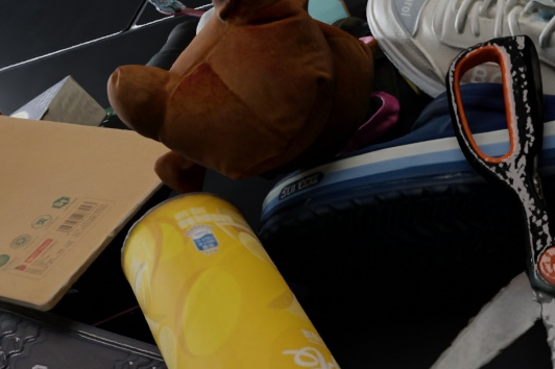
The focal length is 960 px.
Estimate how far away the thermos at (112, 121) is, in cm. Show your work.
Opposite edges: (191, 18), (69, 291)
Real span across the line of sight ≈ 22.5 cm
Apparent span = sqrt((191 - 69)^2 + (291 - 18)^2) = 299 px
Distance from the camera = focal length * real span / apparent span = 960 * 22.5 / 299 = 72.2 cm
